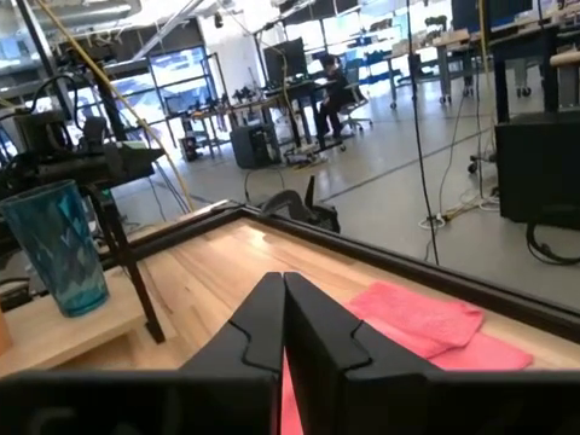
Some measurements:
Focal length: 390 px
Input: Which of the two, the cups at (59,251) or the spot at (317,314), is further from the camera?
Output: The cups at (59,251) is further away.
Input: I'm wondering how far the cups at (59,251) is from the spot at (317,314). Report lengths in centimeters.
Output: About 44.6cm.
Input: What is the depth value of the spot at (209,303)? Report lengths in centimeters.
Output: The depth is 51.8cm.
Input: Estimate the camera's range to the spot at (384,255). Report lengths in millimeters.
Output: Approximately 518mm.
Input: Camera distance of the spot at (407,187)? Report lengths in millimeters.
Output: The depth is 3229mm.
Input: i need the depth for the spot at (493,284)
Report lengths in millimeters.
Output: The camera is 416mm from the spot at (493,284).
